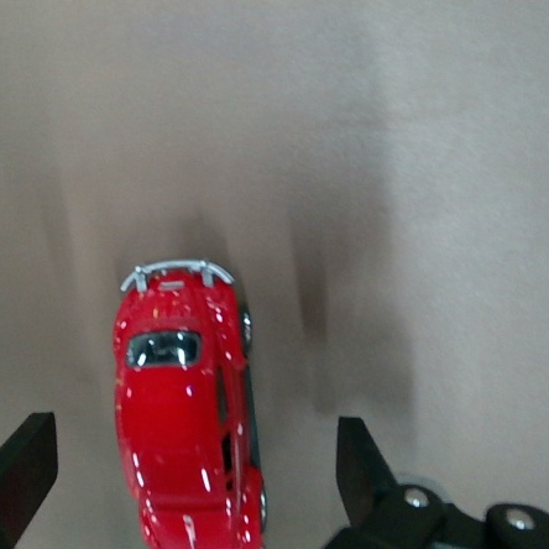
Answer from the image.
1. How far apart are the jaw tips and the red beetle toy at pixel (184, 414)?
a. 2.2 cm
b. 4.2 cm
a
